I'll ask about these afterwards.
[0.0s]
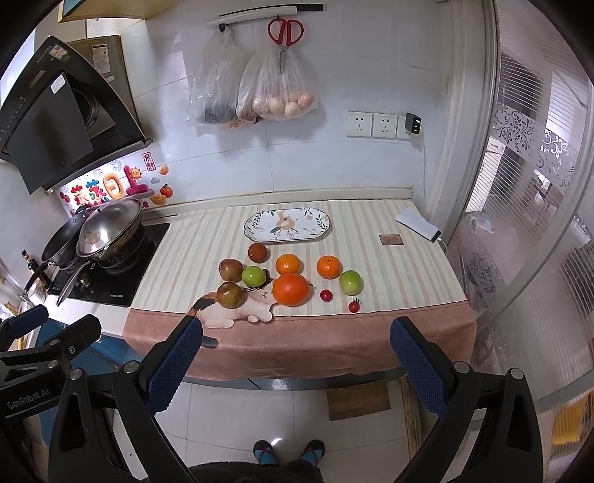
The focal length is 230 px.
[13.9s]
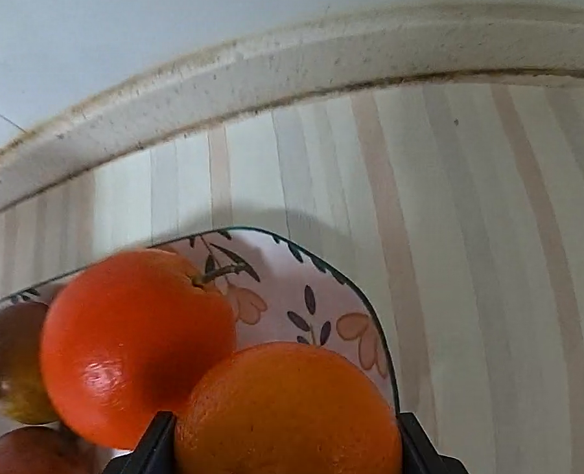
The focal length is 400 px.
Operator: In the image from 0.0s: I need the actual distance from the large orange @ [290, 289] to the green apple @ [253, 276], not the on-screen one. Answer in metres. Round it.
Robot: 0.11 metres
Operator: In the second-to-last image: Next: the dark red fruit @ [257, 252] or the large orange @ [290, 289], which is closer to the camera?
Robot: the large orange
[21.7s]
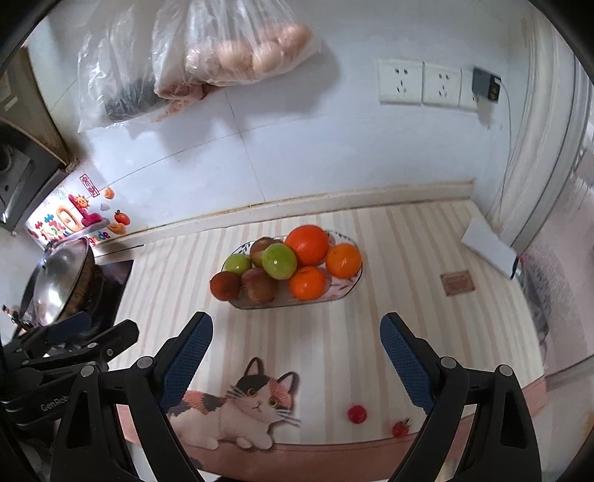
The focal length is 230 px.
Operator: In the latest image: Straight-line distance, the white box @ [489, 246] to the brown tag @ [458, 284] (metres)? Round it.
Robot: 0.13 metres
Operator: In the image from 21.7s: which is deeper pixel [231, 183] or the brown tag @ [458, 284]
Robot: pixel [231, 183]
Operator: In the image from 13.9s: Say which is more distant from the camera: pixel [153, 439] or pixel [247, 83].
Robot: pixel [247, 83]
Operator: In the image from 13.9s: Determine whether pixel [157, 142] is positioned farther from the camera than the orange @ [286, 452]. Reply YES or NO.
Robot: YES
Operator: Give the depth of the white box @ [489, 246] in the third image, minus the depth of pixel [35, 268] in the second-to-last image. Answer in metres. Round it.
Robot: 0.14 metres
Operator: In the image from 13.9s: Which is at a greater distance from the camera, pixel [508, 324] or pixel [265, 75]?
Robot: pixel [265, 75]
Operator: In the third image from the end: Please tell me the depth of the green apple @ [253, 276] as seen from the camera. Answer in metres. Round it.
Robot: 0.58 metres
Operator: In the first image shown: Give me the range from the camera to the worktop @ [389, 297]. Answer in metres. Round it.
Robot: 0.54 metres
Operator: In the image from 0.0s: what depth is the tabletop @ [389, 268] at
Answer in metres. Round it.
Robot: 0.61 metres
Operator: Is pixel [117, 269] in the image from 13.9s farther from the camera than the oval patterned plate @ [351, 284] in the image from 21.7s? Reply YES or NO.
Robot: NO
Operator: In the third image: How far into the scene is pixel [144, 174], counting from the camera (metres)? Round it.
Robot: 0.43 metres
